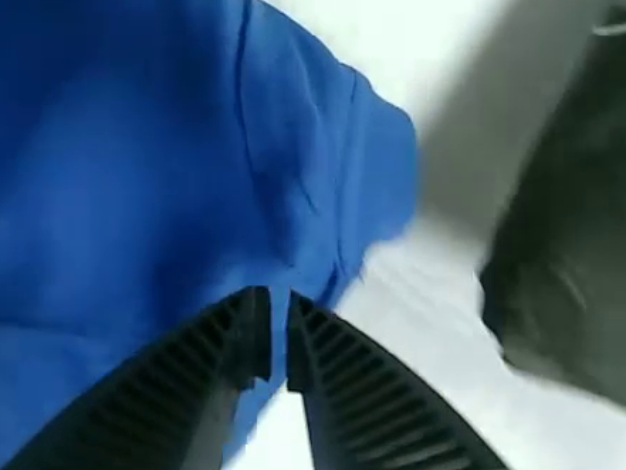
Operator: How far back from the lens is the blue shirt seen at column 22, row 161? (Unit: inches)
Robot: 7.3 inches
Operator: distance the blue shirt seen at column 22, row 161 and pixel column 134, row 254
(Unit: inches)
Robot: 1.6 inches
Operator: Pixel column 552, row 134 vs pixel column 531, row 389, which is nearer the lens?
Robot: pixel column 552, row 134
